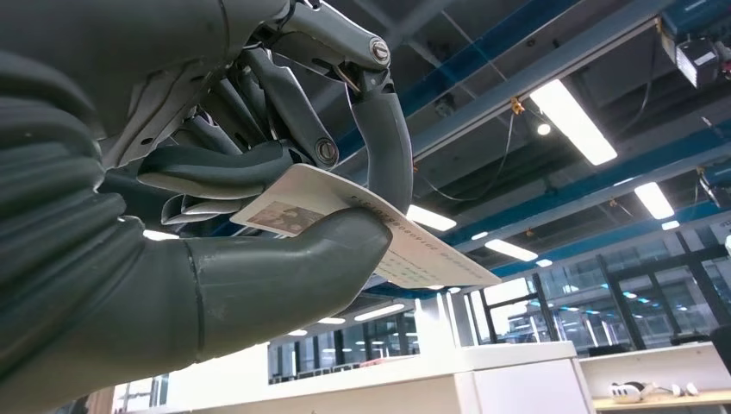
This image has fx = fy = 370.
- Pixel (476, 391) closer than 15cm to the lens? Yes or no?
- No.
